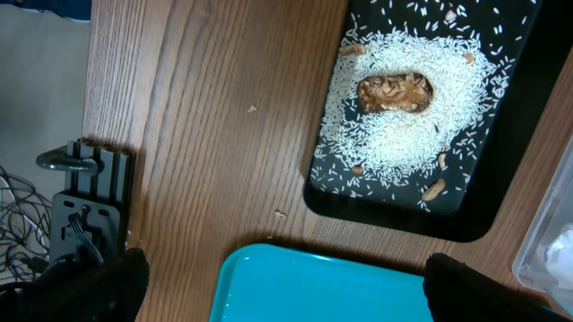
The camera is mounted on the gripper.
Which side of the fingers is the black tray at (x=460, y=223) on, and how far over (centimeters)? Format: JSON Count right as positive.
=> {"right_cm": 18.4}
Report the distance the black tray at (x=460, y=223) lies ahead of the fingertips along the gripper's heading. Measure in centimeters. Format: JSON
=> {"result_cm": 17.6}
